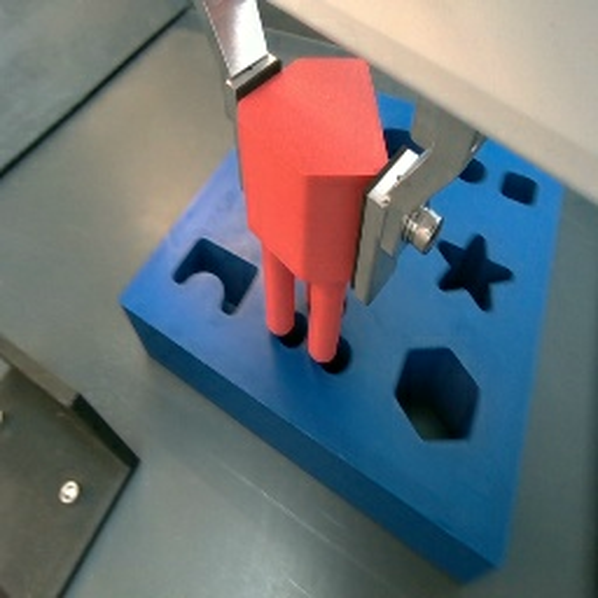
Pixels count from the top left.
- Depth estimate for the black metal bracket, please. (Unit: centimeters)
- Roughly 22.9 centimeters.
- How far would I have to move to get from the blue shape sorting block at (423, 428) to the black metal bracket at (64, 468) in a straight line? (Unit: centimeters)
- Roughly 23.0 centimeters.
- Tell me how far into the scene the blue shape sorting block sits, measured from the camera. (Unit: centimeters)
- Roughly 23.3 centimeters.
